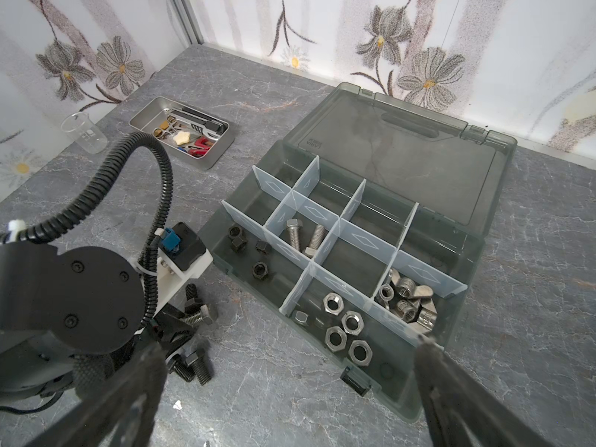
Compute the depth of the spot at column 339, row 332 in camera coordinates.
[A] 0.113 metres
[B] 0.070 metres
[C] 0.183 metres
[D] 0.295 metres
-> D
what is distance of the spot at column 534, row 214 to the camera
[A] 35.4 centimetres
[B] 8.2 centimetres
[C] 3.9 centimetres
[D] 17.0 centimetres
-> A
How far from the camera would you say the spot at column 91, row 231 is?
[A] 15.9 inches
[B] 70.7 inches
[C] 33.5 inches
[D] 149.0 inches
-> A
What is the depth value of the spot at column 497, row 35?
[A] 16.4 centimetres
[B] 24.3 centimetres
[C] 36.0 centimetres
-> C
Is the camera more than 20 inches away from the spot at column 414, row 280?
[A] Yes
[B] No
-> B
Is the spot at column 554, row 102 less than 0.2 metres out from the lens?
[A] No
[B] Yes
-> A
